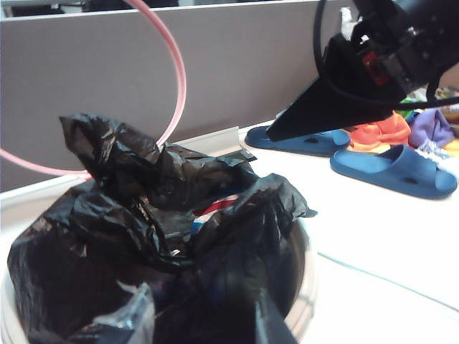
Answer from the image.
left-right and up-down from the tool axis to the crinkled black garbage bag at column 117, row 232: Left: 6.0 cm; down: 4.2 cm.
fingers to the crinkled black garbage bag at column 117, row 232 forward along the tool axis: 8.3 cm.
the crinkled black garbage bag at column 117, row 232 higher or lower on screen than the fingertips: Higher.
